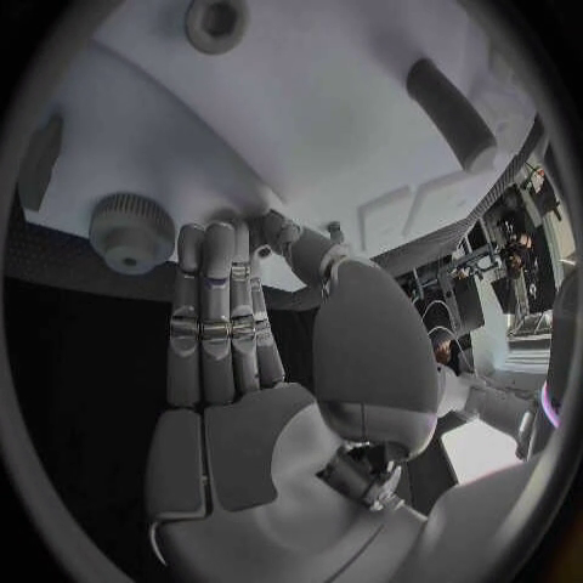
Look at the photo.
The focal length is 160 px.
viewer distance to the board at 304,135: 6.6 cm
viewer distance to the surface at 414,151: 7.5 cm
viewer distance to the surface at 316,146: 7.2 cm
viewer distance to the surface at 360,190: 11.1 cm
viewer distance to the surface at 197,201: 8.7 cm
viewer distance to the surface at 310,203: 11.7 cm
